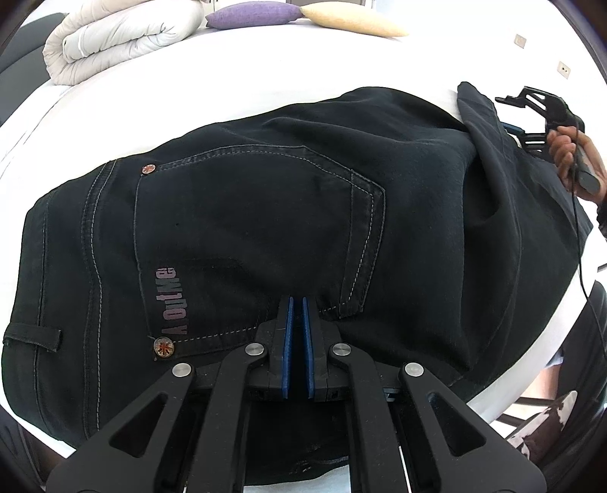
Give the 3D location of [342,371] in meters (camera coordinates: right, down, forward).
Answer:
(0.015, 0.044, 0.074)

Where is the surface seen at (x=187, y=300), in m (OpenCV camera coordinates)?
(-0.065, 0.031, 0.122)

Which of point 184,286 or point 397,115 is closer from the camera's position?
point 184,286

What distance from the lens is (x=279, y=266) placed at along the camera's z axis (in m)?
0.135

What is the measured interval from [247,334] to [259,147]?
12.5 cm

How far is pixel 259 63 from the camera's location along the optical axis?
0.337 meters

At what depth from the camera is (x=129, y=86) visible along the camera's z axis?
1.090 feet

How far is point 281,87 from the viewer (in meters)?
0.270

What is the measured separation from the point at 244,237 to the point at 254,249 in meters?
0.010

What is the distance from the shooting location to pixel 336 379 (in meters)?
0.070

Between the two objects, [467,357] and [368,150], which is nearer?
[467,357]

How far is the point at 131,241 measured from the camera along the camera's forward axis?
5.12 inches

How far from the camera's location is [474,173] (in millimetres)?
170

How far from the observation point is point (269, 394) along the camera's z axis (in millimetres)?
66

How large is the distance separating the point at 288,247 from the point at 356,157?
0.082 metres

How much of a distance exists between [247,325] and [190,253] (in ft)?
0.180

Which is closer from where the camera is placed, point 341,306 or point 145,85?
point 341,306
